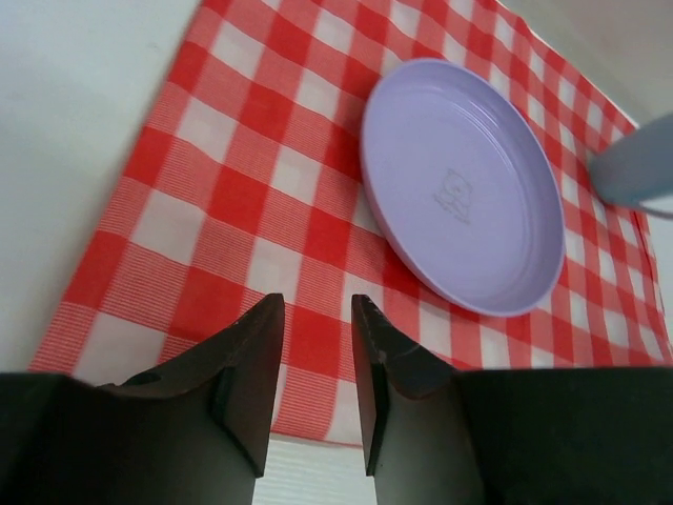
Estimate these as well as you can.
**Question:** Where along the depth axis is the surface at 589,128, counting from the camera, in meters? Tell me briefly.
**Answer:** Around 0.475m.

**Question:** Where along the depth axis is the surface at 305,380, counting from the camera, in meters? Tell me briefly.
**Answer:** Around 0.202m.

**Question:** Where along the depth axis is the surface at 533,339, counting from the camera, in meters? Tell me briefly.
**Answer:** Around 0.317m.

**Question:** Where along the depth axis is the surface at 284,255, counting from the camera, in meters? Tell me briefly.
**Answer:** Around 0.225m.

**Question:** Where along the depth axis is the surface at 405,375, counting from the camera, in meters? Tell me briefly.
**Answer:** Around 0.076m.

**Question:** Where along the depth axis is the surface at 246,275, counting from the camera, in meters? Tell me briefly.
**Answer:** Around 0.208m.

**Question:** What distance separates the surface at 589,128 from the surface at 533,339, in meters? Tell me briefly.
**Answer:** roughly 0.301m

**Question:** Now find how far the surface at 305,380 is from the surface at 153,278. Use meters. Tell me briefly.
**Answer:** Just about 0.086m.

